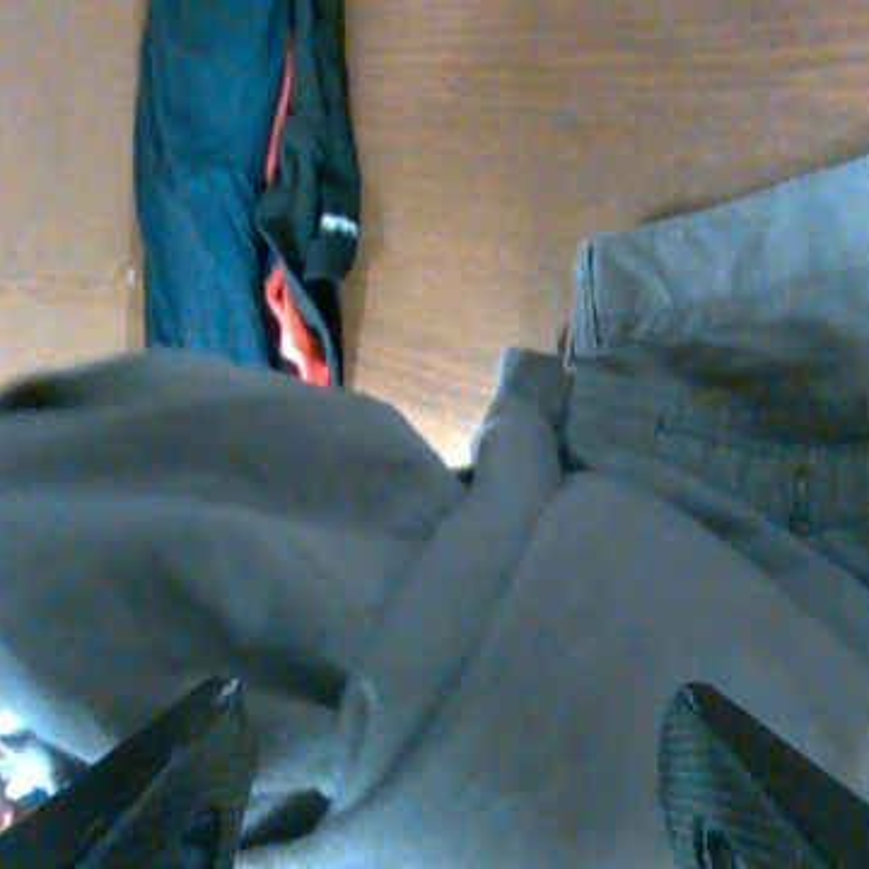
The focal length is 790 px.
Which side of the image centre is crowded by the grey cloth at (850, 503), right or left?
Right
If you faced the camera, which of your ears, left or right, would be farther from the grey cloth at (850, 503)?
Right
